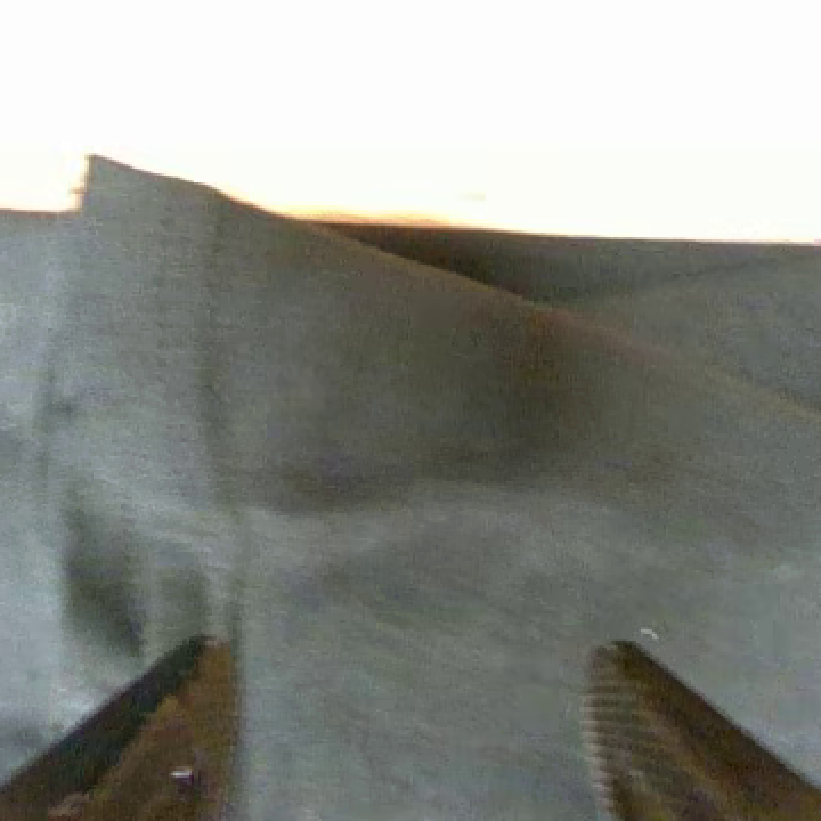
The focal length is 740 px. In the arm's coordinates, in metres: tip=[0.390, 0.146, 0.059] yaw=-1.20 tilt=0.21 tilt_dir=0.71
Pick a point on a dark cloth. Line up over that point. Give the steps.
Dark cloth: at (550, 434)
Where the gripper would land: (425, 524)
Error right in the image ≈ 0.024 m
Error up in the image ≈ 0.018 m
Image right, in the arm's axes = (cos(yaw), sin(yaw)) = (cos(-1.20), sin(-1.20)) = (0.362, -0.932)
Image up, in the arm's axes = (-sin(yaw), cos(yaw)) = (0.932, 0.362)
Move = error right × image right + error up × image up = 0.024 × (0.362, -0.932) + 0.018 × (0.932, 0.362) = (0.025, -0.016) m
Goal = tip + move = (0.390, 0.146) + (0.025, -0.016) = (0.415, 0.130) m
Length of the move = √(0.025² + (-0.016)²) = 0.030 m
Lined up already (within 0.02 m)? 0.030 ≥ 0.02, so no
